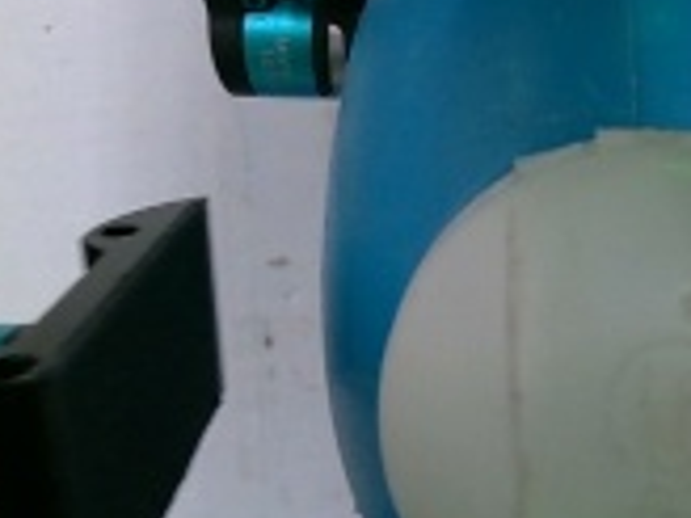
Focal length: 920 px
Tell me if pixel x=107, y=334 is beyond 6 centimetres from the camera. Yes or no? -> yes
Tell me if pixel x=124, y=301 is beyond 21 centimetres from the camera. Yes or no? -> no
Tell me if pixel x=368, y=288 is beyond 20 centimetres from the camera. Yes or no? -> no
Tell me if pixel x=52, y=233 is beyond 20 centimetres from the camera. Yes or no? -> yes
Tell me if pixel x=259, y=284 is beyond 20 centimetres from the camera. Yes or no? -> yes
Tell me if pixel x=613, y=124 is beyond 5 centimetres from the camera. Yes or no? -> yes
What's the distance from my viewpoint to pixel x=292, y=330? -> Roughly 37.0 centimetres from the viewpoint.
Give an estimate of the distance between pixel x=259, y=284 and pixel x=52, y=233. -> My estimate is 8.7 centimetres.
